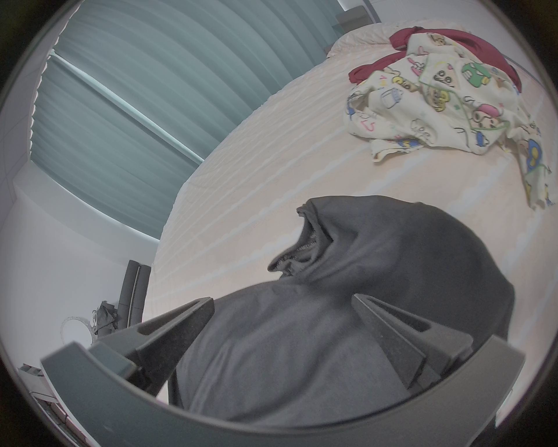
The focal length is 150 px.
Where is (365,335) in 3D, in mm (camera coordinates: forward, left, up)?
(102, -76, -97)

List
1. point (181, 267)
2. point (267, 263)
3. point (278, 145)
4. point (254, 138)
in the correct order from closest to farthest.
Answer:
point (267, 263) < point (278, 145) < point (181, 267) < point (254, 138)

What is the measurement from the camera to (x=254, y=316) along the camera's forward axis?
17.9 cm

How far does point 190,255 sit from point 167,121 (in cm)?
125.4

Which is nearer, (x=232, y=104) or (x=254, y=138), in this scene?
(x=254, y=138)

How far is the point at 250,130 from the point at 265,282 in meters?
0.66

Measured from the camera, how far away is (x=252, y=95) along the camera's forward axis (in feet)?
3.10

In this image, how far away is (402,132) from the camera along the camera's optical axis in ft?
0.46

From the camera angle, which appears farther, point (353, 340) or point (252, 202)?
point (252, 202)

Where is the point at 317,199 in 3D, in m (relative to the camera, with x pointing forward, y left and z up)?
(0.195, -0.052, 0.032)

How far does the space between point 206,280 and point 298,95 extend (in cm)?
70.1

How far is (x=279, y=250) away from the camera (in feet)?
0.71

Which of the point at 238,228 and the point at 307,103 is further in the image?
the point at 307,103

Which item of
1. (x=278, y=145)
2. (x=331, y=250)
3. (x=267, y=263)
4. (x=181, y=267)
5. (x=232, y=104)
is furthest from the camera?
(x=232, y=104)

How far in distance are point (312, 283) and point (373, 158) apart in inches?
6.73

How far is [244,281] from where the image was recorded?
23.0cm

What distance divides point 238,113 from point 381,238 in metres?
1.35

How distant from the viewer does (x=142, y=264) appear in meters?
1.62

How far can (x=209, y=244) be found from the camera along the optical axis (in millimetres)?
355

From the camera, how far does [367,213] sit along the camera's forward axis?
5.67 inches

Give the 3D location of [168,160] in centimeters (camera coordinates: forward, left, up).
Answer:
(117.3, 105.1, 60.3)

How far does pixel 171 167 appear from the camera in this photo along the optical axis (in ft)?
4.04

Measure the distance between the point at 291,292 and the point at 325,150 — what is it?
0.23m
